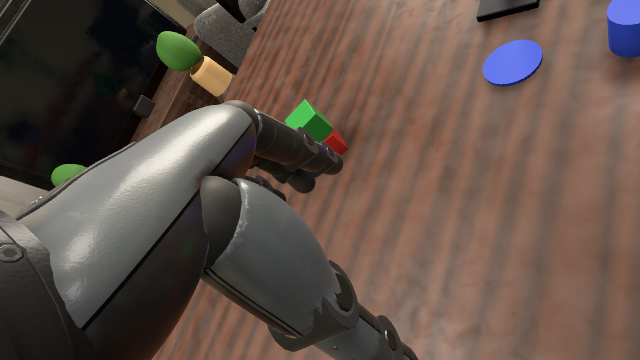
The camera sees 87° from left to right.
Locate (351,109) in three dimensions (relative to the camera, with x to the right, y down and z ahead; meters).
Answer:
(0.058, -0.129, 0.619)

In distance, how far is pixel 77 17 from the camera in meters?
1.945

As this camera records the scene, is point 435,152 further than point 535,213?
Yes

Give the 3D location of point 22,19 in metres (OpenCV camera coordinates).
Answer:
(-1.562, -0.843, 1.777)

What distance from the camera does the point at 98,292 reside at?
5.5cm

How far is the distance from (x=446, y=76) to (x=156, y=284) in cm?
53.4

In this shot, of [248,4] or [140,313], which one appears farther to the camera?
[248,4]

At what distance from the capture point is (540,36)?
17.50 inches

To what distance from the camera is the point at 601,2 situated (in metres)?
0.413

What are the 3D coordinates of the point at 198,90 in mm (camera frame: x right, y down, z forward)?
(-785, -578, 2186)

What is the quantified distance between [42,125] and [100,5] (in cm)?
79.0

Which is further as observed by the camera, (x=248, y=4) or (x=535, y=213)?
(x=248, y=4)

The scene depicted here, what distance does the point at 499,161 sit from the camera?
1.348 feet

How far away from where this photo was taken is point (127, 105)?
215.9 centimetres

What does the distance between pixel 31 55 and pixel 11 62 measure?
0.097 metres

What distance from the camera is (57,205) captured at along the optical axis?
2.56 inches

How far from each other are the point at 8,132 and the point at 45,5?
28.25 inches

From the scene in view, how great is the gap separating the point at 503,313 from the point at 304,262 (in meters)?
0.335

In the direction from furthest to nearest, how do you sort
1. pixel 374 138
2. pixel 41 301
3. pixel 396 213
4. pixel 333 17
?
pixel 333 17, pixel 374 138, pixel 396 213, pixel 41 301

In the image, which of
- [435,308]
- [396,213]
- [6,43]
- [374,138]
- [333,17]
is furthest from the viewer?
[6,43]

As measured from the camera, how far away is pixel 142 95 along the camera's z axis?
2.194m

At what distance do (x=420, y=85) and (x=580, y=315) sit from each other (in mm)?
367

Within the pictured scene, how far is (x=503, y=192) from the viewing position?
0.393 meters
